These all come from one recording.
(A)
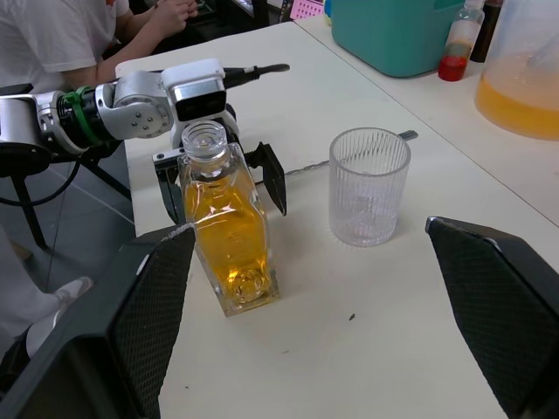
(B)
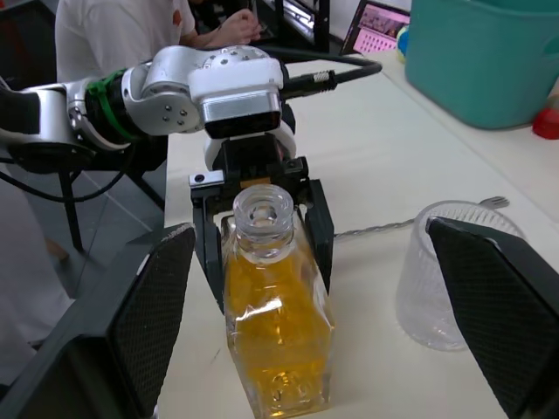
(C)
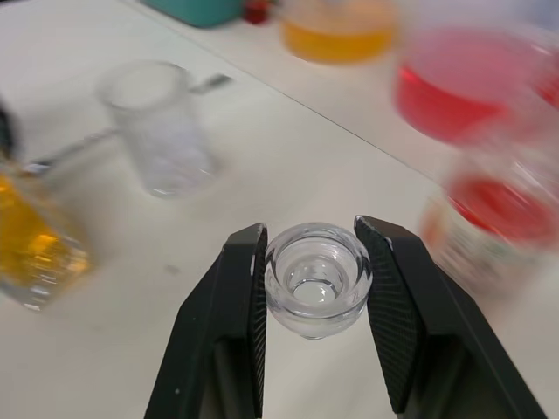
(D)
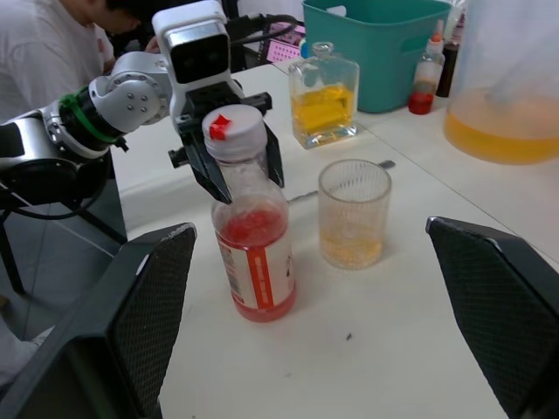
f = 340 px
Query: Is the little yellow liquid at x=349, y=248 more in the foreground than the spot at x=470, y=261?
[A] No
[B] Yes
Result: [A]
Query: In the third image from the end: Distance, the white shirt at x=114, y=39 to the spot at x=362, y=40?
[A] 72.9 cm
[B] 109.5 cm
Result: [A]
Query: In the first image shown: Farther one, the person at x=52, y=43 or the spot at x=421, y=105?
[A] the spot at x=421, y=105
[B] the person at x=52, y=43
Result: [B]
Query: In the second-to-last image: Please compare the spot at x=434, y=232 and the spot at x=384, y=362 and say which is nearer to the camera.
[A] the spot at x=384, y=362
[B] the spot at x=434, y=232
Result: [A]
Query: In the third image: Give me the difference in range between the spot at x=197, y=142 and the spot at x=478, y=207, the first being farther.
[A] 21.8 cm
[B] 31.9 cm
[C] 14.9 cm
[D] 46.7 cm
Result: [C]
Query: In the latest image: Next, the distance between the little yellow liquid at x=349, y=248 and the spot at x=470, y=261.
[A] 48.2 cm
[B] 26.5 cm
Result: [B]
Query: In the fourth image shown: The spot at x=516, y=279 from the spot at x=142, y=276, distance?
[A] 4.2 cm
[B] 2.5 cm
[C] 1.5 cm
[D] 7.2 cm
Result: [D]
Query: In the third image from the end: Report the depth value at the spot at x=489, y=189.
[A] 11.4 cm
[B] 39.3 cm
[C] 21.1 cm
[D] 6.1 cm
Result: [B]
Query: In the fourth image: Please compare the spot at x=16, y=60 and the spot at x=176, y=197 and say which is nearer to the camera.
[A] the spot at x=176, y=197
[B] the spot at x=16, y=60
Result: [A]
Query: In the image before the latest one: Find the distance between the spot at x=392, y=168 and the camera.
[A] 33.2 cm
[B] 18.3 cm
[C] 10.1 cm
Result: [A]
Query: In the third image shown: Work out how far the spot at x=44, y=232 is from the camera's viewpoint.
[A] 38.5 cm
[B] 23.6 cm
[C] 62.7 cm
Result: [B]
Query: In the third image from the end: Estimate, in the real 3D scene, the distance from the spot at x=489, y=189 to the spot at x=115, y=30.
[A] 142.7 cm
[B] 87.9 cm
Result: [B]
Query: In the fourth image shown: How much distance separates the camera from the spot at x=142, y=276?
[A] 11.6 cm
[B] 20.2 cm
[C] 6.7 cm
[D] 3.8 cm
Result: [C]
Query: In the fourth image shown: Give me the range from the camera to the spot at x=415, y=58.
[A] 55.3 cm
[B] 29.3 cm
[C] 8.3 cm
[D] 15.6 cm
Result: [A]
